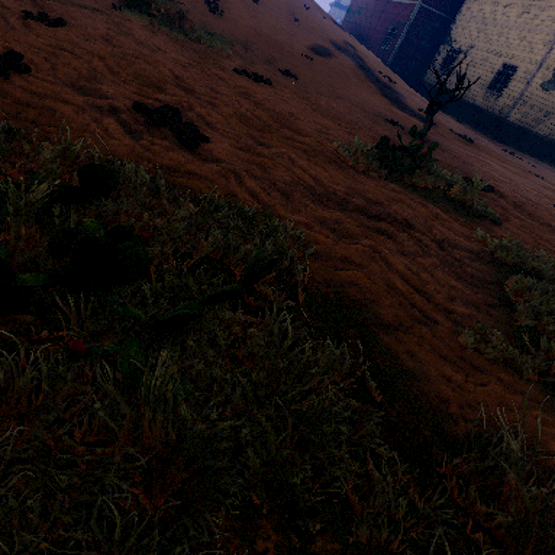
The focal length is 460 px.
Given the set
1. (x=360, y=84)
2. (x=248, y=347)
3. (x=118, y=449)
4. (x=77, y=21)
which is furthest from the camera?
(x=360, y=84)

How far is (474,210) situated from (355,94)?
7.87m

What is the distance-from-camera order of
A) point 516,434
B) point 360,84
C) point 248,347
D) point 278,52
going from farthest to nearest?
point 360,84 → point 278,52 → point 516,434 → point 248,347

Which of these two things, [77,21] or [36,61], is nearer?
[36,61]

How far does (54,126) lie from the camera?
11.0ft

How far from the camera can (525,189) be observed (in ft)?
36.1

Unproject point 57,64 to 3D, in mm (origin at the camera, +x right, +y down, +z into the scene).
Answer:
(-2347, -2271, 4634)

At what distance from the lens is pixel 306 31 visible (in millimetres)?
16243

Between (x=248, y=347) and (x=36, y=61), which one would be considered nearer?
(x=248, y=347)

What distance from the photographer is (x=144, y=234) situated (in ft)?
7.11

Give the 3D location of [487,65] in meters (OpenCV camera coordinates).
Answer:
(11.07, -11.29, 24.61)

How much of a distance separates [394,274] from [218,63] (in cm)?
726

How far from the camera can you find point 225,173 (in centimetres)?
395

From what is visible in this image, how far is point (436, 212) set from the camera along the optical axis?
5.79 metres

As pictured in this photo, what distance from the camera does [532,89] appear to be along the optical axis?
21.7 meters

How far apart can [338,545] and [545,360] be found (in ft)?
7.71

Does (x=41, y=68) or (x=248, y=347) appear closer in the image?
(x=248, y=347)

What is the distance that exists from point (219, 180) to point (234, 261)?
4.40 feet

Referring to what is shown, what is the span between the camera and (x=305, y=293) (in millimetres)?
2604

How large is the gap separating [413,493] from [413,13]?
112 ft

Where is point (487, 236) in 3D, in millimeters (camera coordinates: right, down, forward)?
(2461, -502, 5632)

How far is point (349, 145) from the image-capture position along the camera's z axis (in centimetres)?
727

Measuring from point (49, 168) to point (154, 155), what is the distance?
119cm
